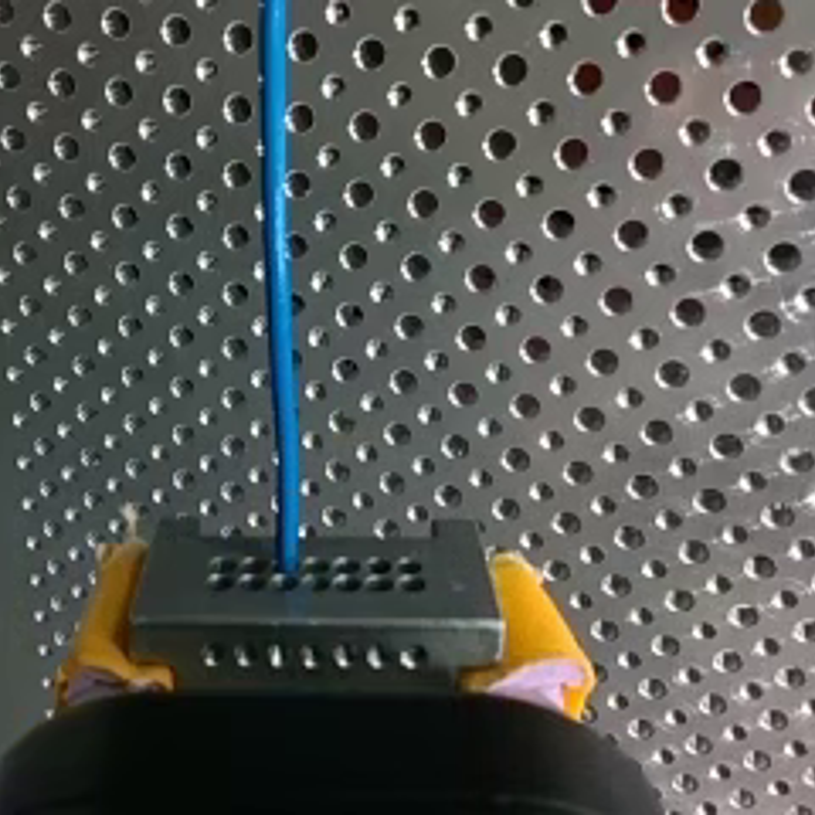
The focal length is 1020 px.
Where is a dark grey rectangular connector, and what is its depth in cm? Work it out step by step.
Pixel: (382, 619)
Edge pixels: (134, 604), (497, 608)
Size in pixels = sqrt((497 - 134)^2 + (608 - 604)^2) = 363 px
True size: about 4.0 cm
Distance from the camera = focal length * true size / size in pixels = 1020 * 4.0 / 363 = 11.2 cm
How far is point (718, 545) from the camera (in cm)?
32.8
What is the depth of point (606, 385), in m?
0.314
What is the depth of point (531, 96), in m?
0.282
